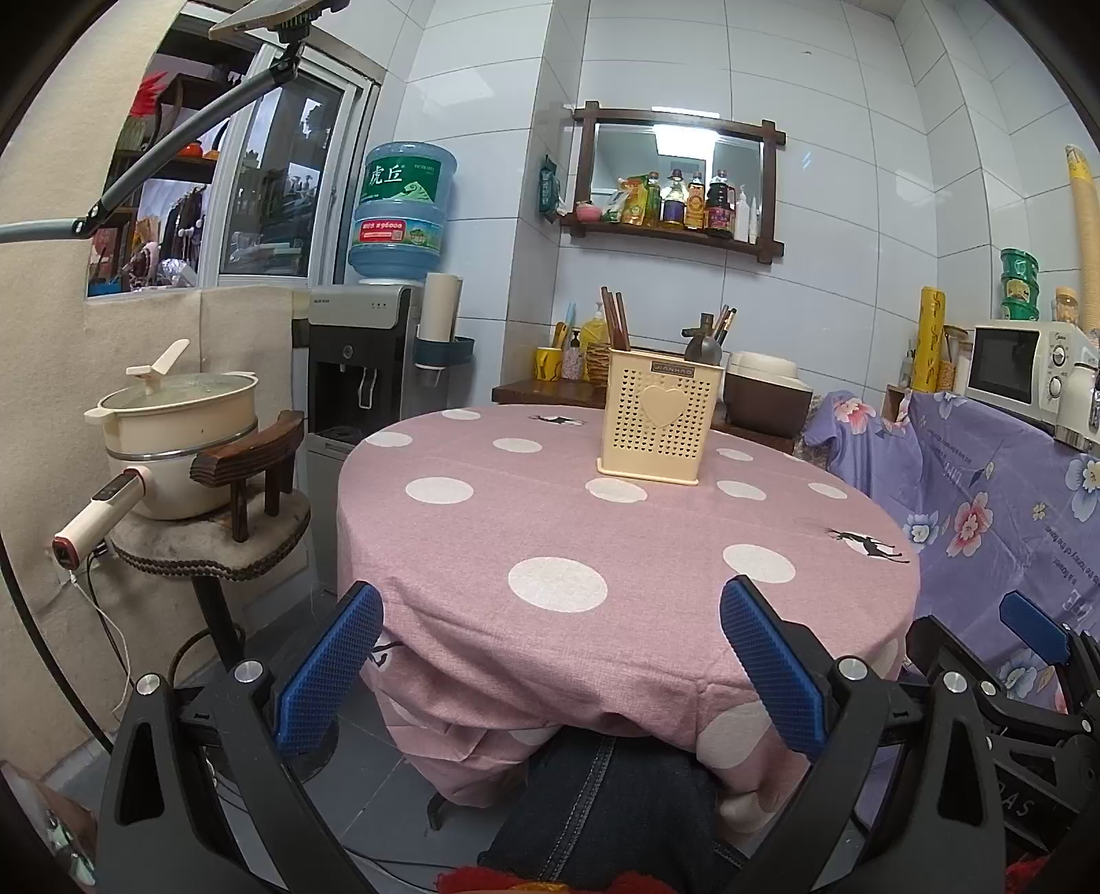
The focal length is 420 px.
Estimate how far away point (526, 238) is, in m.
1.12
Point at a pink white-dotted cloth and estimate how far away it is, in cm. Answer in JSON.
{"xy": [548, 594], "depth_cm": 27.8}
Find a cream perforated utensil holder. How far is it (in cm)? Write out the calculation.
Location: (658, 414)
Edge pixels: (605, 410), (710, 424)
Size in pixels = √((710 - 605)² + (424 - 410)²) = 106 px
True size ≈ 13.3 cm
Depth = focal length · true size / size in pixels = 420 · 13.3 / 106 = 52.7 cm
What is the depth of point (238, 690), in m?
0.05
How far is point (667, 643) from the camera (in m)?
0.24
